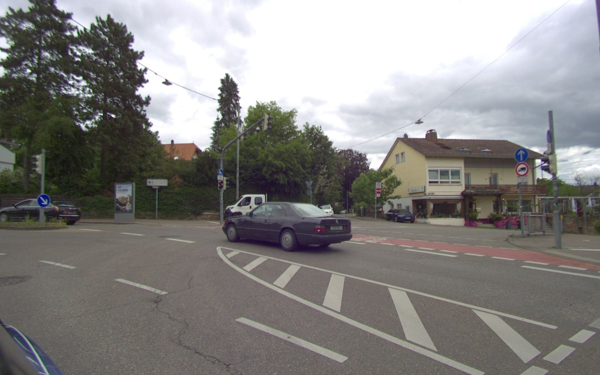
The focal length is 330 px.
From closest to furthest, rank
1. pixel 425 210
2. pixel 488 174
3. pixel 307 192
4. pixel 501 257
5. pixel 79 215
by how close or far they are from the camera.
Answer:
pixel 501 257 < pixel 79 215 < pixel 307 192 < pixel 425 210 < pixel 488 174

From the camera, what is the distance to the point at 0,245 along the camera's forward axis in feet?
32.0

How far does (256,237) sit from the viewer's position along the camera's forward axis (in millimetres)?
10077

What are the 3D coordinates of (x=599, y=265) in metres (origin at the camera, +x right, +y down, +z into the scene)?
(6.58, 1.68, 7.32)

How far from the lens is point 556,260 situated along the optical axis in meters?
7.96

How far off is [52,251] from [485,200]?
40.2m

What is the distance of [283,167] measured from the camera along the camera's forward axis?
2815 cm

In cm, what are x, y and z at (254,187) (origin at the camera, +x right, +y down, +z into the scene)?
(-406, 0, 2948)

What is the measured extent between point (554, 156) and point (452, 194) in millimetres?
26720

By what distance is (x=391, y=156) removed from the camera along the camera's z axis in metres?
43.0

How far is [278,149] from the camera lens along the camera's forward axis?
95.0 ft

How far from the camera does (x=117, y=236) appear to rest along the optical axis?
12361 millimetres

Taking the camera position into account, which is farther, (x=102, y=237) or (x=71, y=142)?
(x=71, y=142)

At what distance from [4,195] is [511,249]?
32786mm

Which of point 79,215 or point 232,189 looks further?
point 232,189

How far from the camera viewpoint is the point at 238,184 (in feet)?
94.0

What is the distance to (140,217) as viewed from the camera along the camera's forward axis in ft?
85.7

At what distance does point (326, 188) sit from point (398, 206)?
31.1 feet

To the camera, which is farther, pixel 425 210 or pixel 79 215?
pixel 425 210

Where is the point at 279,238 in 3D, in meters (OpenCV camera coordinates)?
(-0.58, 1.41, 9.29)

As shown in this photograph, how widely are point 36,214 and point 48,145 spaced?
969 cm

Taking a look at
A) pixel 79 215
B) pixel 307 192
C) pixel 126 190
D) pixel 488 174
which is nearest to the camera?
pixel 79 215

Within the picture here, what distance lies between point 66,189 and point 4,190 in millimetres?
4817
